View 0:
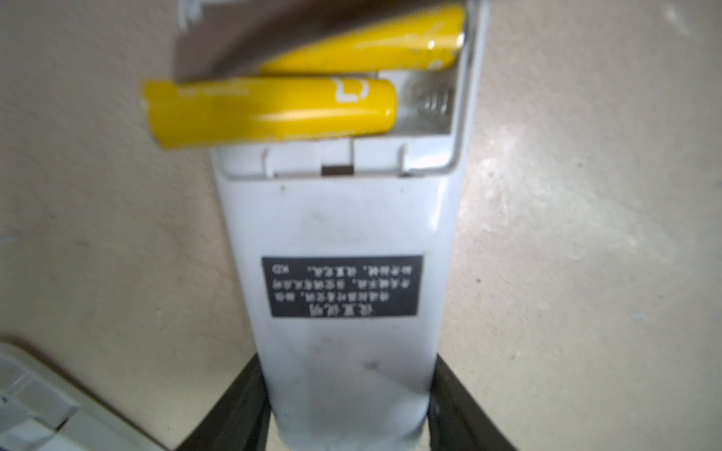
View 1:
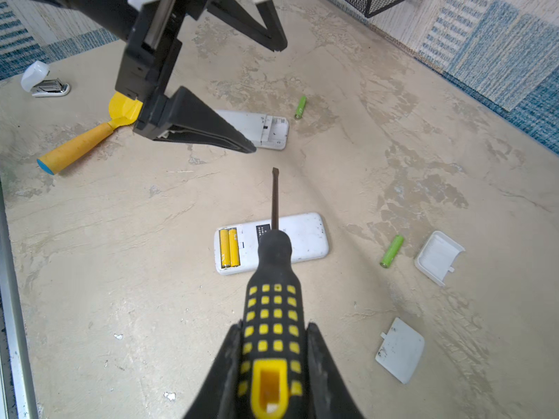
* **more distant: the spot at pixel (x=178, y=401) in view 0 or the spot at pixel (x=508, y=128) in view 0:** spot at pixel (x=178, y=401) in view 0
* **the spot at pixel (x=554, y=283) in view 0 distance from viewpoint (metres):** 0.082
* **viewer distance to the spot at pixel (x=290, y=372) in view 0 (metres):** 0.072
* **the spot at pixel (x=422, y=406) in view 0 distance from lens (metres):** 0.078
